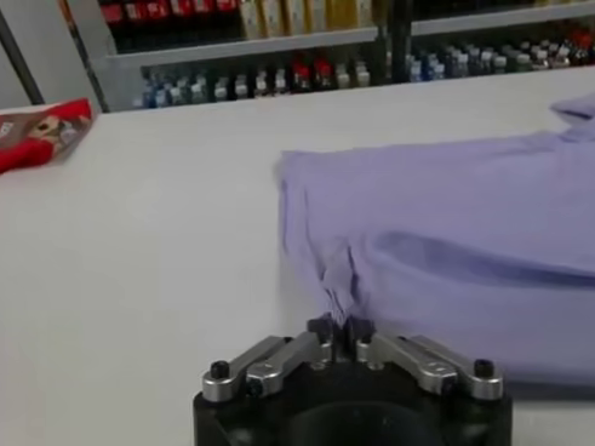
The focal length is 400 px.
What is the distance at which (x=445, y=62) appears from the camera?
4.751ft

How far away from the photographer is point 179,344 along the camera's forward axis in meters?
0.280

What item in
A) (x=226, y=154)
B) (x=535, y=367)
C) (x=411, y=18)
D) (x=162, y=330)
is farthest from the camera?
(x=411, y=18)

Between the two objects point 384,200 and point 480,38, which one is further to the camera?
point 480,38

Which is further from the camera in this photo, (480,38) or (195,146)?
(480,38)

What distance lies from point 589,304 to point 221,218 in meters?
0.308

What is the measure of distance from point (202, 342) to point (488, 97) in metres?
0.498

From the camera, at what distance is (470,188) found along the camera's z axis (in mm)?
381

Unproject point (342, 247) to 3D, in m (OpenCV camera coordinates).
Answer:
(0.037, 0.020, 0.325)

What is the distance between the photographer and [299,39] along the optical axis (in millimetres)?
1286

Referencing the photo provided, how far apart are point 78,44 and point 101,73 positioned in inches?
4.06

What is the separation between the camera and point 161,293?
0.320m

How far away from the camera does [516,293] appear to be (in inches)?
10.73

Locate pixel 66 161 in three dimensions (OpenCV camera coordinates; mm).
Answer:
(-299, -79, 529)

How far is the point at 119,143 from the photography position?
0.558 m

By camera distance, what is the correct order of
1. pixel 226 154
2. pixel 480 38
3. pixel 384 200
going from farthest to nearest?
pixel 480 38 → pixel 226 154 → pixel 384 200

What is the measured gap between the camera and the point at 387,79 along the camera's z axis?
1313 mm

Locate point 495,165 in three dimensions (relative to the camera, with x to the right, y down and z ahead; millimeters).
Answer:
(203, -59, 401)

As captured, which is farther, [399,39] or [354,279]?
[399,39]

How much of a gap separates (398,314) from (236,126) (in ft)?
1.244

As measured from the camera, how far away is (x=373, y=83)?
143.8cm

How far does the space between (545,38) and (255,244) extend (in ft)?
5.444

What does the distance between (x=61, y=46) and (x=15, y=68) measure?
236mm
